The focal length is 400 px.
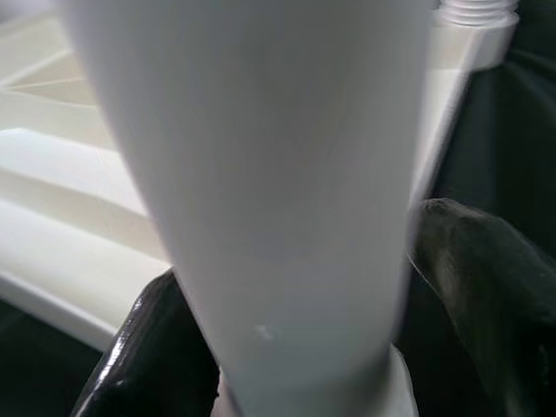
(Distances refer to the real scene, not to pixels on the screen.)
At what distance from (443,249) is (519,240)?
13mm

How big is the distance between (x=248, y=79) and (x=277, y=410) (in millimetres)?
55

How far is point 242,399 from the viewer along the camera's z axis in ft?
0.224

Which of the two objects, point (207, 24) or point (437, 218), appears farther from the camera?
point (437, 218)

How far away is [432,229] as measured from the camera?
0.259ft

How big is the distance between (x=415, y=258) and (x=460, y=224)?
0.013m

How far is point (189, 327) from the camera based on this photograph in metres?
0.064

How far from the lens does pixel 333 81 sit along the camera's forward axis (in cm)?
7.0

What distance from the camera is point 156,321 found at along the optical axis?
0.062 metres

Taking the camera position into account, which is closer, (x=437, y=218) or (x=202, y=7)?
(x=202, y=7)

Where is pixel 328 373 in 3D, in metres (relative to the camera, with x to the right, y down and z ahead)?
(0.008, 0.026, 0.063)

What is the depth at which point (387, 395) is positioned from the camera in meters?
0.073

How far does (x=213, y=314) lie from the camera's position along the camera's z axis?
62 mm

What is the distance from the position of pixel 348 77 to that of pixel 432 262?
41 millimetres

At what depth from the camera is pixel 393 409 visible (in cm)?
7.4

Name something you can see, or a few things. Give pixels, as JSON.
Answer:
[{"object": "leg", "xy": [284, 176]}]

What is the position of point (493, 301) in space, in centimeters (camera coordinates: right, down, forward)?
(3.5, 1.5, 6.3)
